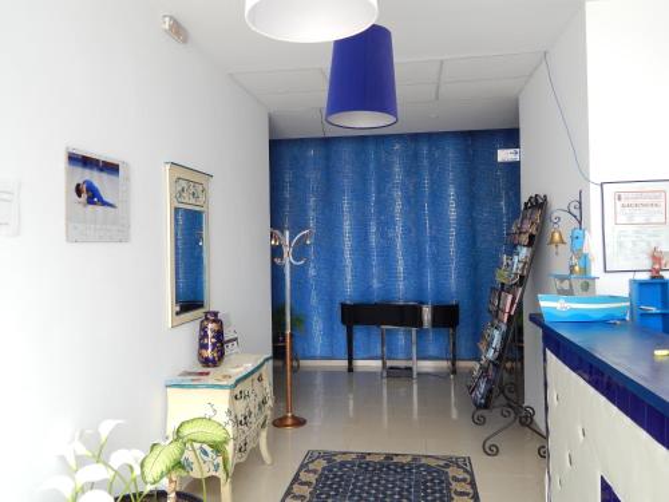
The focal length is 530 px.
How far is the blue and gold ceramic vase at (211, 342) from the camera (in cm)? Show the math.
Endpoints: (211, 310), (211, 367)
Physical size ~ 38.6 cm
Size in pixels = 367 - 310 = 57 px
Distance from the camera = focal length * physical size / size in pixels = 530 * 38.6 / 57 = 358.9 cm
